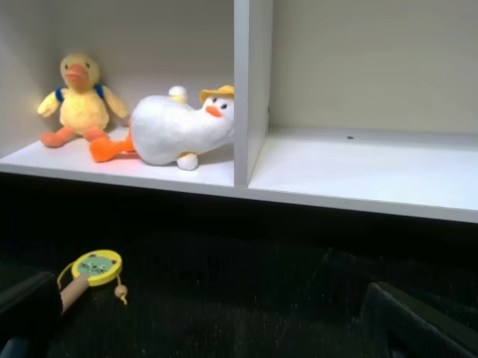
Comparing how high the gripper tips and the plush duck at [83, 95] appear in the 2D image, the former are lower.
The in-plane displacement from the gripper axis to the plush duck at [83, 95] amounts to 19 centimetres left and 3 centimetres down.
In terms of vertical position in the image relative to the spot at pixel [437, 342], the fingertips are further up.
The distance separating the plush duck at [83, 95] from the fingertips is 41 centimetres.
